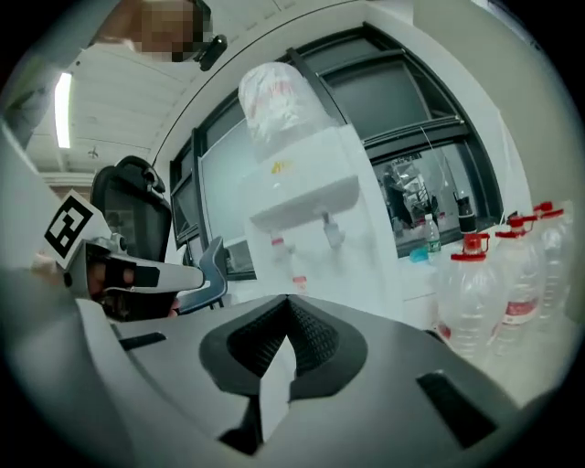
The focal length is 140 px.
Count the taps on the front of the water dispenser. There are two taps on the front of the dispenser.
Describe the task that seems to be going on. Someone seems to be using a hand-held gripper near a water dispenser, perhaps to get water.
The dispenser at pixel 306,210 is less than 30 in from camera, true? yes
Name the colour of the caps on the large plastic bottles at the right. Red
